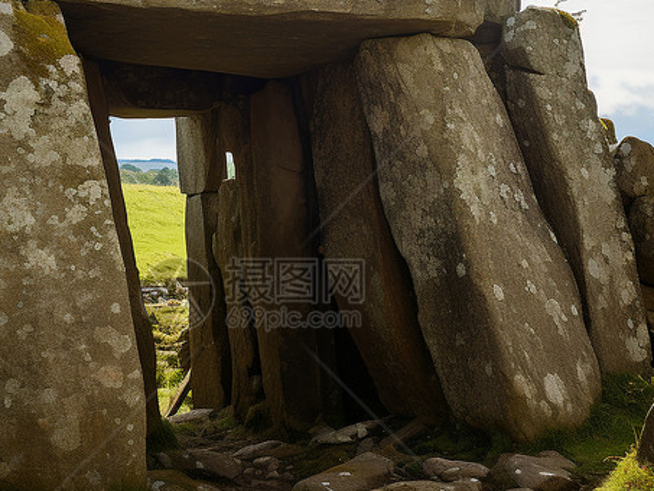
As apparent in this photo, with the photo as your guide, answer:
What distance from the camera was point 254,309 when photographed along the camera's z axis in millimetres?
11186

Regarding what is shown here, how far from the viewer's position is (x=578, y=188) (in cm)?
1013

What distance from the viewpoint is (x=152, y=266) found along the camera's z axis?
2468 cm

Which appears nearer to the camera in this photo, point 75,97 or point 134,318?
point 75,97

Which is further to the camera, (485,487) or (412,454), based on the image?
(412,454)

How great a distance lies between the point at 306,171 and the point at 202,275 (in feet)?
8.36

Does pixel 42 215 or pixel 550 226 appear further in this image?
pixel 550 226

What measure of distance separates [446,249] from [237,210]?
3511 millimetres

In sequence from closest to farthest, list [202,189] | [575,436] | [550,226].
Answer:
1. [575,436]
2. [550,226]
3. [202,189]

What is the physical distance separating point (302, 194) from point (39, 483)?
574 centimetres

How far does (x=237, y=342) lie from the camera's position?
1185cm

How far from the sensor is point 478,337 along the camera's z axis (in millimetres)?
8492

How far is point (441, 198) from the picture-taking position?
29.4 feet

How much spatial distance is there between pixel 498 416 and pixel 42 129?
4.99 metres

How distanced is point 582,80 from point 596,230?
6.53 ft

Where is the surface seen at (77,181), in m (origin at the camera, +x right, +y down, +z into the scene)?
(-2.07, -0.53, 6.90)

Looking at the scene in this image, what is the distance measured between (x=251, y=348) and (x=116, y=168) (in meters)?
3.40

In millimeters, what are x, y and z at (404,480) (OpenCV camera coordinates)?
(703, 2124, 7652)

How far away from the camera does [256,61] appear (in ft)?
32.6

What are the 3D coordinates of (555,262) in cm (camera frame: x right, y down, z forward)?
(250, 19, 960)

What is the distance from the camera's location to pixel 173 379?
15143mm

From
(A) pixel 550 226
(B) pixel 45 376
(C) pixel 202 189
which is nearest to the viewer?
(B) pixel 45 376

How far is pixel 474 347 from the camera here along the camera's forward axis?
28.0 ft
